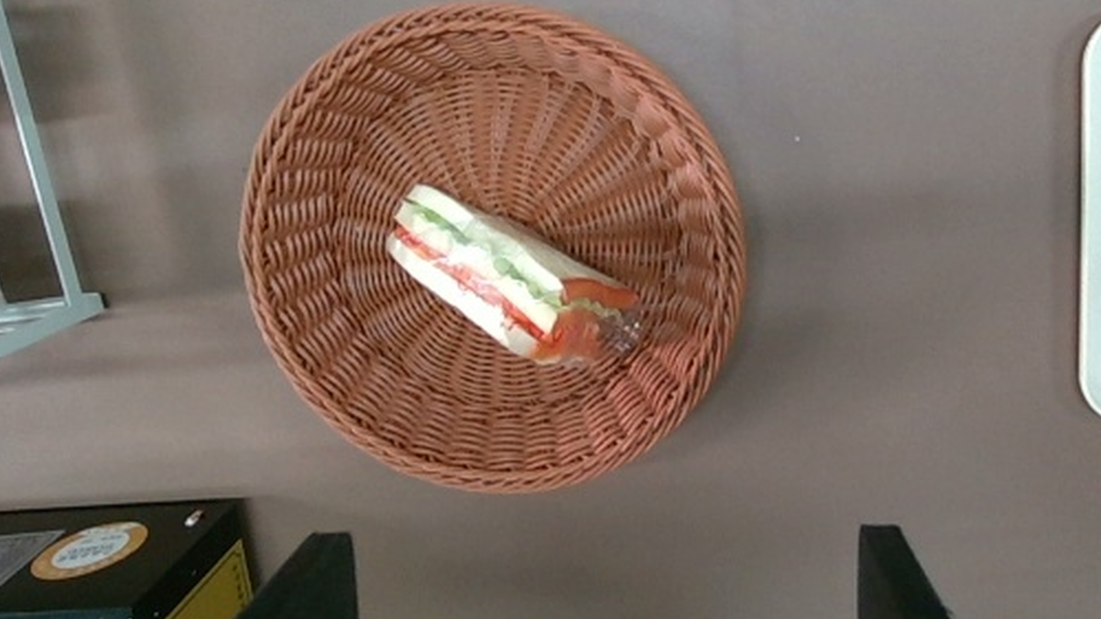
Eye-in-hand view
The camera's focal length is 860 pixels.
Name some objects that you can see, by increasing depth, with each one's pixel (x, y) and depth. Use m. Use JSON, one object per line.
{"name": "wrapped sandwich", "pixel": [542, 305], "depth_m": 0.433}
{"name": "brown wicker basket", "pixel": [544, 120], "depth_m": 0.521}

